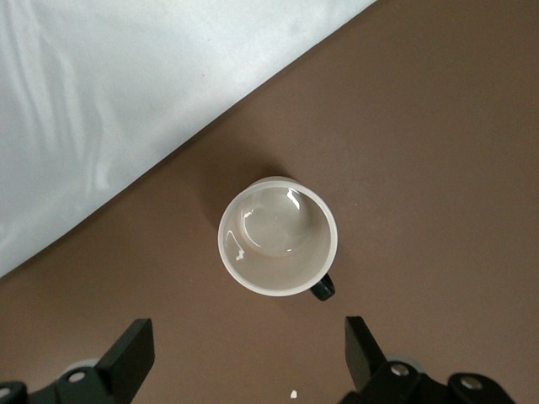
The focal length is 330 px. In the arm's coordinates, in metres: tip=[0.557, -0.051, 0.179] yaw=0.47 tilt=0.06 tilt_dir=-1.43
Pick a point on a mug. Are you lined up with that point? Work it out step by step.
Mug: pixel (277, 236)
Spot straight below the gripper: (262, 232)
Gap right in the image ≈ 0.016 m
Gap up in the image ≈ -0.005 m
Image right, in the arm's axes = (cos(yaw), sin(yaw)) = (cos(0.47), sin(0.47)) = (0.892, 0.453)
Image up, in the arm's axes = (-sin(yaw), cos(yaw)) = (-0.453, 0.892)
Move = gap right × image right + gap up × image up = 0.016 × (0.892, 0.453) + (-0.005) × (-0.453, 0.892) = (0.017, 0.003) m
New position = tip + move = (0.557, -0.051) + (0.017, 0.003) = (0.574, -0.048) m
Distance to move = √(0.017² + 0.003²) = 0.017 m
Lined up (within 0.02 m)? 0.017 < 0.02, so yes
